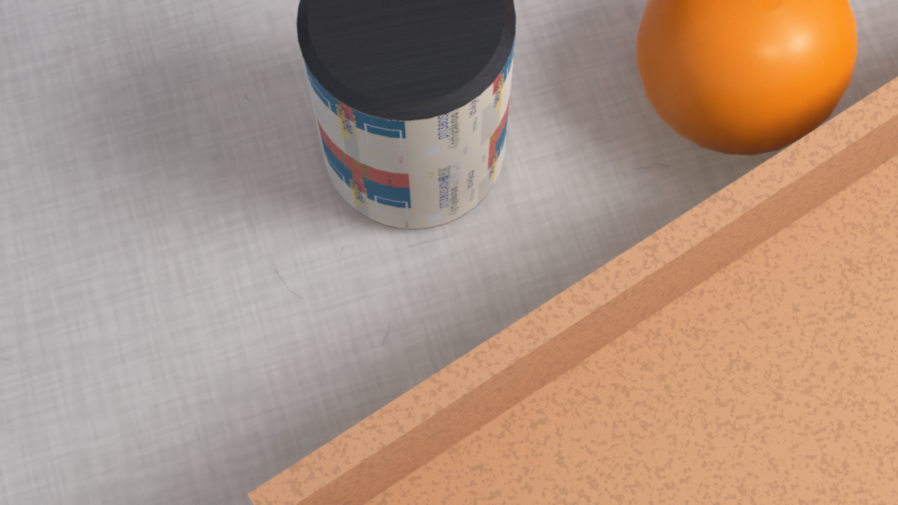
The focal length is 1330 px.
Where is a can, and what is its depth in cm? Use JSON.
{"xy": [410, 102], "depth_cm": 43.2}
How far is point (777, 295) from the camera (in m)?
0.52
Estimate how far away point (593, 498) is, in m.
0.49
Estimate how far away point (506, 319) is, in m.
0.52
